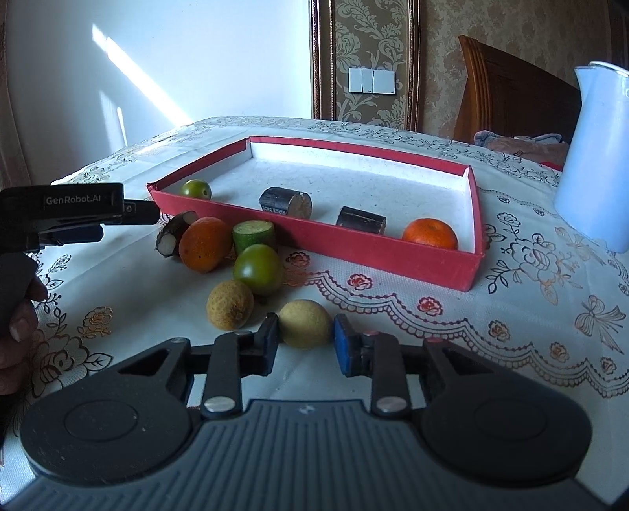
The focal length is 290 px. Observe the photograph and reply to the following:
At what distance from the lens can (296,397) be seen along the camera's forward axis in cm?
13.7

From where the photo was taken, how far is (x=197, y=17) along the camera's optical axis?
2.293ft

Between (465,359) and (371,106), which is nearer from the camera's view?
(465,359)

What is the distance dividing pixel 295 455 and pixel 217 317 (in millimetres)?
133

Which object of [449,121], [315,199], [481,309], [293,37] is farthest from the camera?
[449,121]

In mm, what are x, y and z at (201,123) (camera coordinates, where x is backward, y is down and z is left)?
(-752, -365, 302)

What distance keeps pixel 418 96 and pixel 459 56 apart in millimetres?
322

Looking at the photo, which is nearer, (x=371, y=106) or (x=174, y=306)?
(x=174, y=306)

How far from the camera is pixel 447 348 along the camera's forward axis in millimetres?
77

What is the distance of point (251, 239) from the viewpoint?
20.7 cm

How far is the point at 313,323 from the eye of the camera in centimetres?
13.6

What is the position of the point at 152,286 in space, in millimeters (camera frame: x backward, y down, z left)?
(-205, 28, 120)

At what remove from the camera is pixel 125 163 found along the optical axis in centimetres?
49.7

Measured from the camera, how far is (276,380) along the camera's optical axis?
144mm

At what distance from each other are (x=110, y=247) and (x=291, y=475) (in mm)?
292

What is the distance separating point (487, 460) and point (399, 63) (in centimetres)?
112.8

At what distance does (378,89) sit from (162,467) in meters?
1.094

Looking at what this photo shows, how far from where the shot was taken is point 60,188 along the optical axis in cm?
11.7

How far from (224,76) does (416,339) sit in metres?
0.998

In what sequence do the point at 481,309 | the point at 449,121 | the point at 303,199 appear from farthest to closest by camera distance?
the point at 449,121 → the point at 303,199 → the point at 481,309

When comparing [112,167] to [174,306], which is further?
[112,167]

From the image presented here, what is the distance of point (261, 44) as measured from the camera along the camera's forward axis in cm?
79.6

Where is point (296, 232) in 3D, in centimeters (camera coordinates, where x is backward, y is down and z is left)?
(-22.4, -1.4, 0.7)
